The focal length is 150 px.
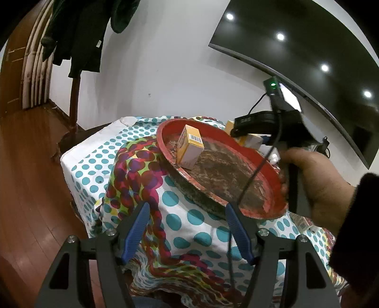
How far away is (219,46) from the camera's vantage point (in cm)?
39.6

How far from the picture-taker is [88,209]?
1.152 ft

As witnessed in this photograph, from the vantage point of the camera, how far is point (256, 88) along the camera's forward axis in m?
0.492

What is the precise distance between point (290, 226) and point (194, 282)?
262 millimetres

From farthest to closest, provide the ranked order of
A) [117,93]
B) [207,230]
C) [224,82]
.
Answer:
[117,93], [224,82], [207,230]

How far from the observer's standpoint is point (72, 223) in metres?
0.599

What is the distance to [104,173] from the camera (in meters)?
0.361

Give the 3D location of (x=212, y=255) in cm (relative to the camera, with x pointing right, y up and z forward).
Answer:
(3.7, -13.4, 18.0)

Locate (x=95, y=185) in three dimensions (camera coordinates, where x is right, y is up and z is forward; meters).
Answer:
(-0.233, -0.057, 0.317)

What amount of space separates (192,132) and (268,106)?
429 mm

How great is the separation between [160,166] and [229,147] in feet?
0.909

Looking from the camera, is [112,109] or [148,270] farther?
[112,109]

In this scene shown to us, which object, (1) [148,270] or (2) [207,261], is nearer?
(2) [207,261]

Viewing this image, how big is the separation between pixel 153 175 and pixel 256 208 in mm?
198

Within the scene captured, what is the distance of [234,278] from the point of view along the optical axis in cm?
18.4

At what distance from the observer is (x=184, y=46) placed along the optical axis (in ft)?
1.704

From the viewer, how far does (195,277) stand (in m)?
0.253
